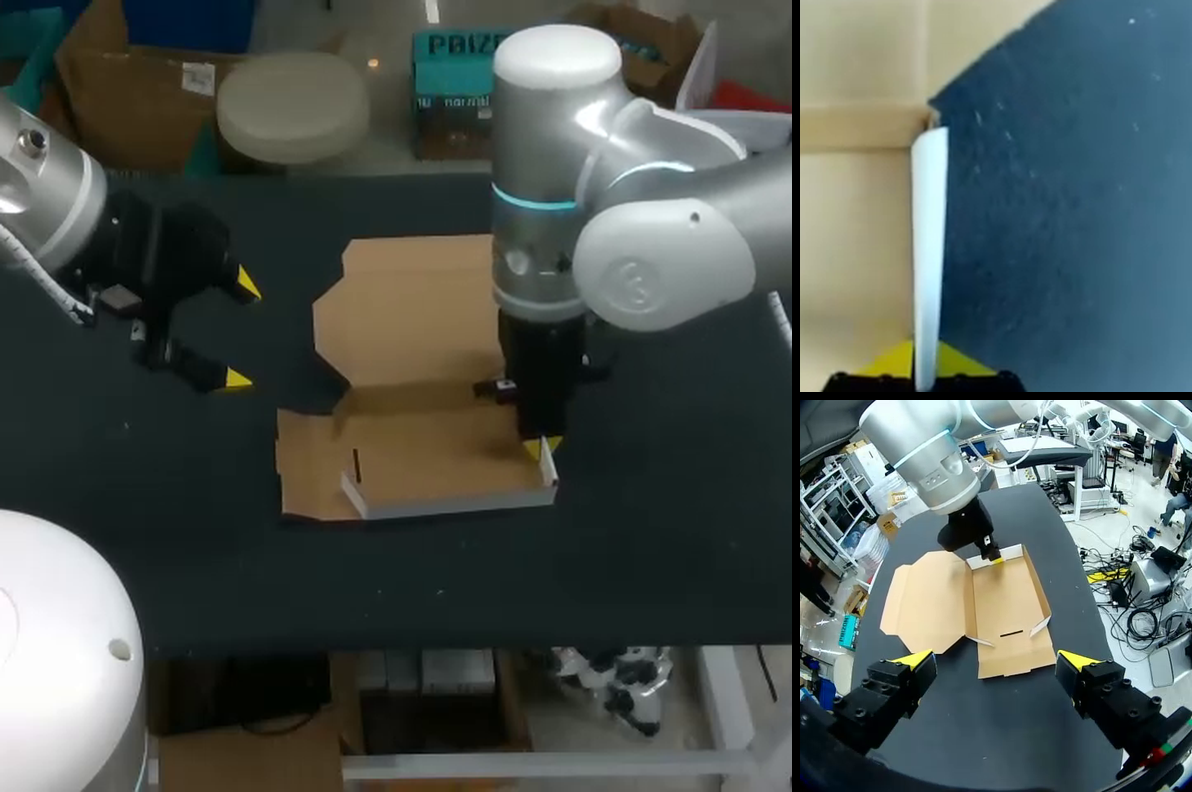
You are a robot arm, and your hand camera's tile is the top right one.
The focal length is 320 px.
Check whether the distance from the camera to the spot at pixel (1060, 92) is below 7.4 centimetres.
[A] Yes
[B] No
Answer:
B
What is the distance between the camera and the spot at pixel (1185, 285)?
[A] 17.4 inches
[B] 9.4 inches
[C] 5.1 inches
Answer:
C
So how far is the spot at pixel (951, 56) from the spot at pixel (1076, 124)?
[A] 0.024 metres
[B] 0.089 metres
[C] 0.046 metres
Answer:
C
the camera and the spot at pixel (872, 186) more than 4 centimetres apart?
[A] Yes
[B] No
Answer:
A
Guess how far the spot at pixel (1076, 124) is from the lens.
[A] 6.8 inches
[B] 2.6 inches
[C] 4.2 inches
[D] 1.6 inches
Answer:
C
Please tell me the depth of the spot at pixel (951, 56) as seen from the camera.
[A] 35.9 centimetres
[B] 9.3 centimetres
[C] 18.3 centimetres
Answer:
B
